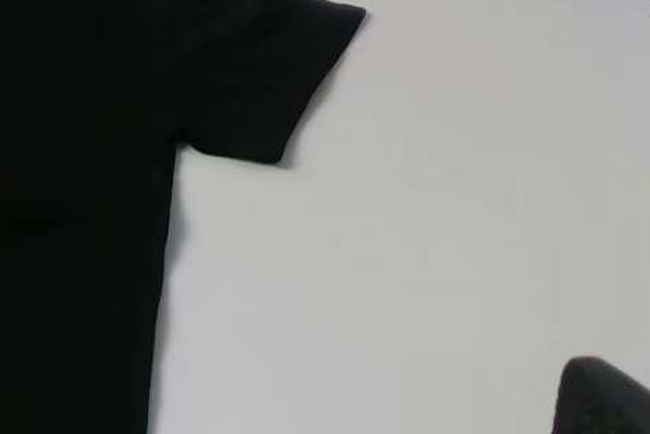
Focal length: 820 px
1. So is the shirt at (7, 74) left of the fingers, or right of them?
left
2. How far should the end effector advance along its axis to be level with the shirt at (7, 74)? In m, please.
about 0.415 metres
